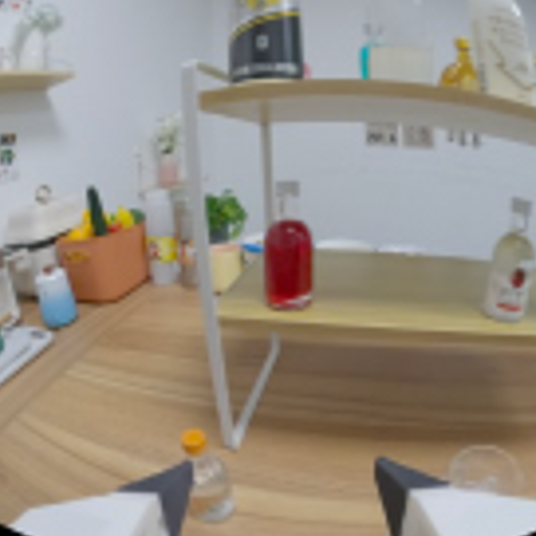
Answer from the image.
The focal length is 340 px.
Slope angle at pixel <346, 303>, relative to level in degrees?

1

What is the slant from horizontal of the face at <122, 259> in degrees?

82

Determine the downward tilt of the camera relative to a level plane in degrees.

19

